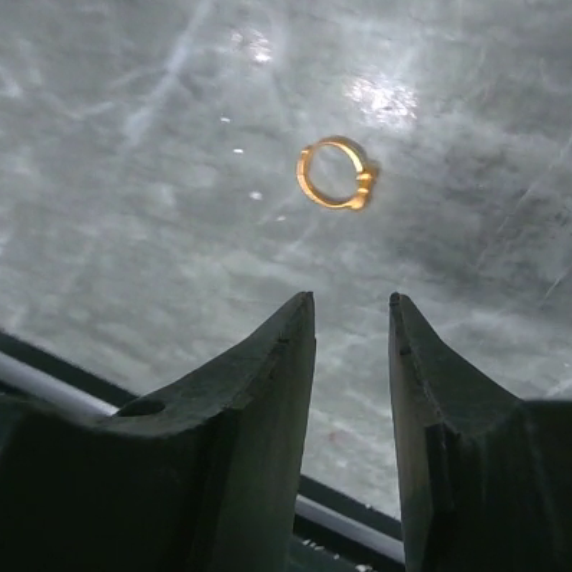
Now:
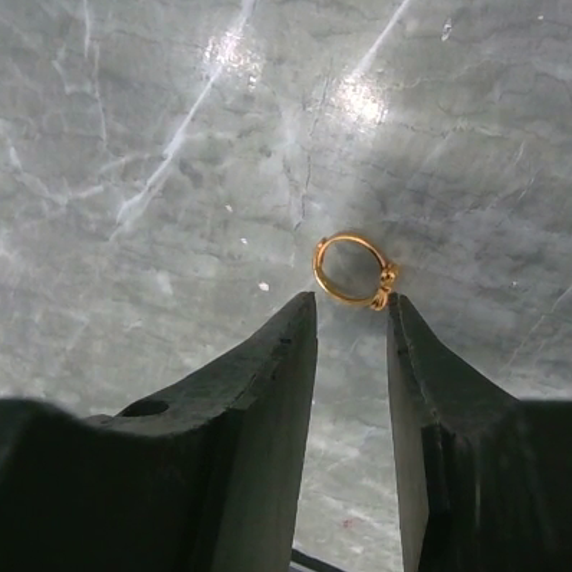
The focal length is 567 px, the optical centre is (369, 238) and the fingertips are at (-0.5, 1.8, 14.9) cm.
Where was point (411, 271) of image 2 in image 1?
[386, 176]
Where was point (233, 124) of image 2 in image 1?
[229, 38]
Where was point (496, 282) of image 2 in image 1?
[463, 184]
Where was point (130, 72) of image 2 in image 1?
out of view
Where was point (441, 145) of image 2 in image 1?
[412, 52]
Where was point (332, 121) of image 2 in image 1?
[316, 32]
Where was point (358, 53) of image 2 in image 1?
out of view
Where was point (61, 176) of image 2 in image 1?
[76, 93]
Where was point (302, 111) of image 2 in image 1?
[290, 23]
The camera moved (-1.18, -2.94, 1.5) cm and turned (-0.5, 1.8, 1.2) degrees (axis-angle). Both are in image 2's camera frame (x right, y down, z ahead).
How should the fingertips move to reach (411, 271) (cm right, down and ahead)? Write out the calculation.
Match in image 1: (386, 176)
Lens distortion: small
With the camera's turn undone = (386, 176) rotated by (0.5, -1.8, -1.2) degrees = (367, 171)
Disparity in y = 171 - 271 = -100 px
Pixels from centre = 171 - 238 = -67 px
Depth = (focal length * move down - pixels from centre * move ahead) / disparity = (567 * (-2.94) - (-67) * 1.5) / (-100) = (-1666.98 - (-100.5)) / (-100) = -1566.48 / (-100) = 15.7 cm
Right of the camera = (x - centre x) * depth / focal length = (411 - 369) * 15.7 / 567 = 1.2 cm
Down from the camera = (y - centre y) * depth / focal length = (271 - 238) * 15.7 / 567 = 0.9 cm
From the fingertips = (right, down, depth) - fingertips = (1.2, 0.9, 15.7) - (-0.5, 1.8, 14.9) = (1.7, -0.9, 0.8) cm
Would the fingertips close on that exact spot? maybe
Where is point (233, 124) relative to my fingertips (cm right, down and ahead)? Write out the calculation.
Match in image 1: (229, 38)
Lens distortion: small
With the camera's turn undone = (229, 38) rotated by (0.5, -1.8, -1.2) degrees = (205, 34)
Disparity in y = 34 - 124 = -90 px
Pixels from centre = 34 - 238 = -204 px
Depth = (focal length * move down - pixels from centre * move ahead) / disparity = (567 * (-2.94) - (-204) * 1.5) / (-90) = (-1666.98 - (-306)) / (-90) = -1360.98 / (-90) = 15.1 cm
Right of the camera = (x - centre x) * depth / focal length = (233 - 369) * 15.1 / 567 = -3.6 cm
Down from the camera = (y - centre y) * depth / focal length = (124 - 238) * 15.1 / 567 = -3.0 cm
From the fingertips = (right, down, depth) - fingertips = (-3.6, -3.0, 15.1) - (-0.5, 1.8, 14.9) = (-3.1, -4.8, 0.2) cm
Would the fingertips close on that exact spot? no
